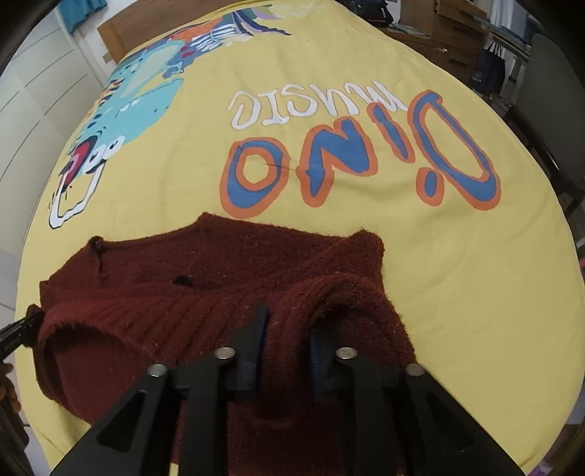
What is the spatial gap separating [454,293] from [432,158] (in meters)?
0.154

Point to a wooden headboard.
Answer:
(153, 22)

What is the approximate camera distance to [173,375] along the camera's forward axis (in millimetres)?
65

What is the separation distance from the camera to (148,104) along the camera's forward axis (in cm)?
39.0

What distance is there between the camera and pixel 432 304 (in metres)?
0.156

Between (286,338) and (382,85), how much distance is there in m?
0.412

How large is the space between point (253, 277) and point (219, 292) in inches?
1.18

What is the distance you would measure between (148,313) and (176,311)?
0.022m

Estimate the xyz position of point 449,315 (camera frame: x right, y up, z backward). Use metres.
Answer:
(0.137, -0.056, -0.150)

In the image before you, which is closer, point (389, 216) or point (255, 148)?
point (389, 216)

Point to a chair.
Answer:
(555, 91)

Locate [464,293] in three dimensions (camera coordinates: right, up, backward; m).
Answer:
(0.157, -0.039, -0.153)

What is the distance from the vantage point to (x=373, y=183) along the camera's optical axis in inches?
7.95

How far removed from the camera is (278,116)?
0.265 m

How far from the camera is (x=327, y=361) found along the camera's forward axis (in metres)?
0.076

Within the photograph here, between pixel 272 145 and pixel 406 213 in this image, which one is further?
pixel 272 145

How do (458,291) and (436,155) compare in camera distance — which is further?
(436,155)

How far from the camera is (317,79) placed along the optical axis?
1.012ft

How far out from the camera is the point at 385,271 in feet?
0.569
